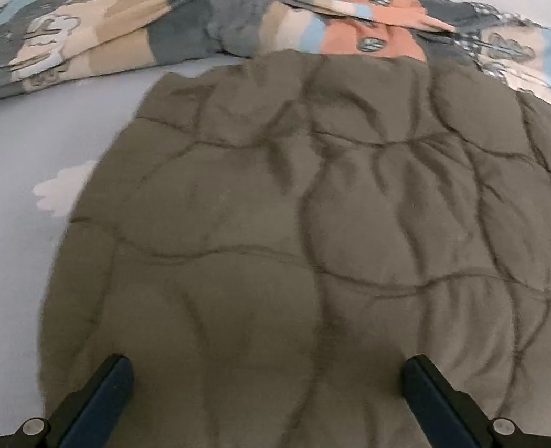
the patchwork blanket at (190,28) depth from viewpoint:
16.8 in
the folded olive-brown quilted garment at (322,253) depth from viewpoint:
5.2 in
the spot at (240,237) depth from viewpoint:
5.4 in
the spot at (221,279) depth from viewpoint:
5.0 in
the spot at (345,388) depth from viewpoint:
4.2 in
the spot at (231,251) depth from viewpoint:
5.3 in
